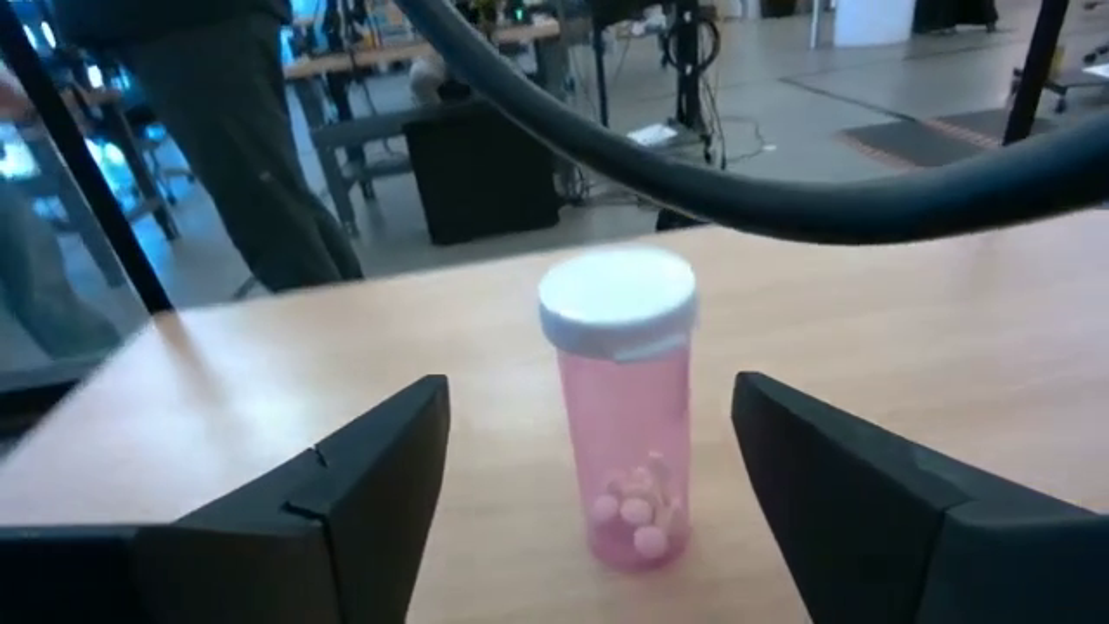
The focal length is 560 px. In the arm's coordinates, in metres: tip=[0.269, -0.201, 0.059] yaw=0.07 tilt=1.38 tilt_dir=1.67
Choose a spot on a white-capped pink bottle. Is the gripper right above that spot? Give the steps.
White-capped pink bottle: at (617, 293)
Spot straight below the gripper: (605, 402)
Error right in the picture ≈ 0.004 m
Error up in the picture ≈ -0.006 m (measured in the arm's xy plane; from this camera angle, the point appears above the landing spot)
Picture right, in the arm's axes = (cos(yaw), sin(yaw)) = (cos(0.07), sin(0.07)) = (0.998, 0.070)
Picture up, in the arm's axes = (-sin(yaw), cos(yaw)) = (-0.070, 0.998)
Move = error right × picture right + error up × picture up = 0.004 × (0.998, 0.070) + (-0.006) × (-0.070, 0.998) = (0.004, -0.006) m
Goal = tip + move = (0.269, -0.201) + (0.004, -0.006) = (0.273, -0.207) m
Distance to move = √(0.004² + (-0.006)²) = 0.007 m
Lined up (within 0.02 m)? 0.007 < 0.02, so yes
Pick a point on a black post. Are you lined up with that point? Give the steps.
Black post: at (1049, 35)
Spot straight below the gripper: (605, 402)
Error right in the picture ≈ 0.206 m
Error up in the picture ≈ 0.178 m
Picture right, in the arm's axes = (cos(yaw), sin(yaw)) = (cos(0.07), sin(0.07)) = (0.998, 0.070)
Picture up, in the arm's axes = (-sin(yaw), cos(yaw)) = (-0.070, 0.998)
Move = error right × picture right + error up × picture up = 0.206 × (0.998, 0.070) + 0.178 × (-0.070, 0.998) = (0.193, 0.192) m
Goal = tip + move = (0.269, -0.201) + (0.193, 0.192) = (0.462, -0.009) m
Distance to move = √(0.193² + 0.192²) = 0.272 m
Lined up (within 0.02 m)? 0.272 ≥ 0.02, so no
